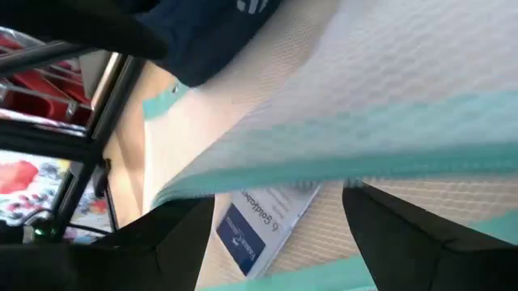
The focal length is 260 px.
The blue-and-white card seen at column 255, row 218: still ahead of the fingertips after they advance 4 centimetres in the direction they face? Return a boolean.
true
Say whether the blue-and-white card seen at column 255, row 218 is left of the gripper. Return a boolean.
true
